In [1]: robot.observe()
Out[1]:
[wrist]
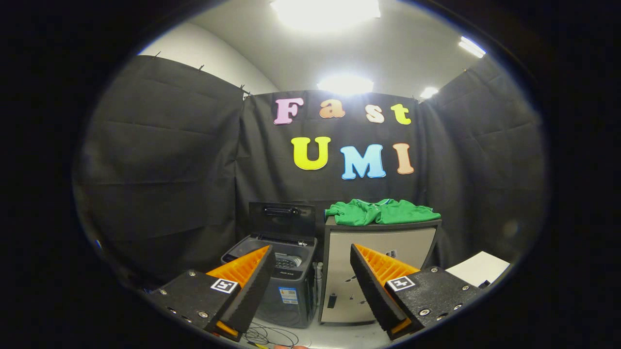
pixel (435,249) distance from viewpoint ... 85.6cm
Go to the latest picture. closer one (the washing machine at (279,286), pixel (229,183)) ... the washing machine at (279,286)
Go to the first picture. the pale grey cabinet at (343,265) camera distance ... 43.8cm
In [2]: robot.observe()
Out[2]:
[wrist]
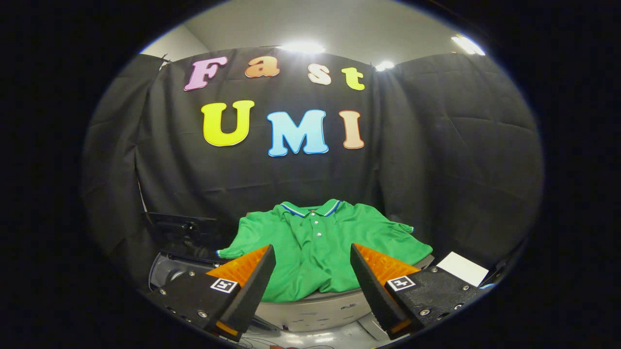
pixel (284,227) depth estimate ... 34.8cm
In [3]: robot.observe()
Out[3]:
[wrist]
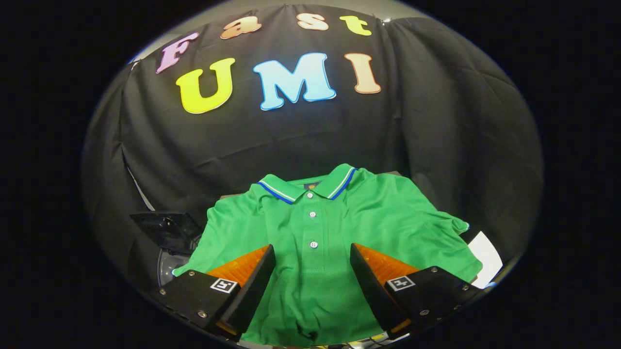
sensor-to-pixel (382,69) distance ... 60.8cm
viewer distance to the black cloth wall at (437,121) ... 56.8cm
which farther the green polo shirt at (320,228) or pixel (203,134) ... pixel (203,134)
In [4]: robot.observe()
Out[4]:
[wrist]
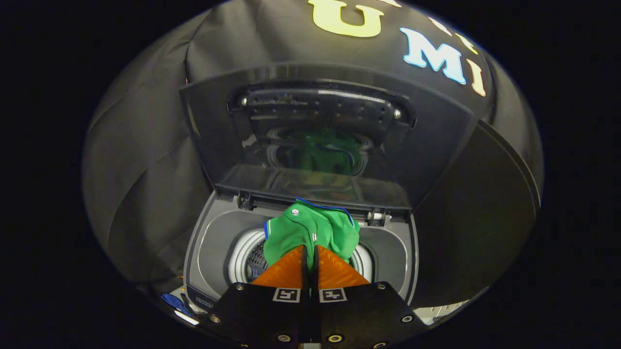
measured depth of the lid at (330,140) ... 16.8cm
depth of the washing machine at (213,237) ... 21.6cm
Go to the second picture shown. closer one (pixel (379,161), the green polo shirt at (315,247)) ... the green polo shirt at (315,247)
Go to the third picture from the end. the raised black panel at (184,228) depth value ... 34.5cm
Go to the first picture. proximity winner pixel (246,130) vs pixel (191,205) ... pixel (191,205)
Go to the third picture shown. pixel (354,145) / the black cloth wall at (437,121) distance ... 49.9cm
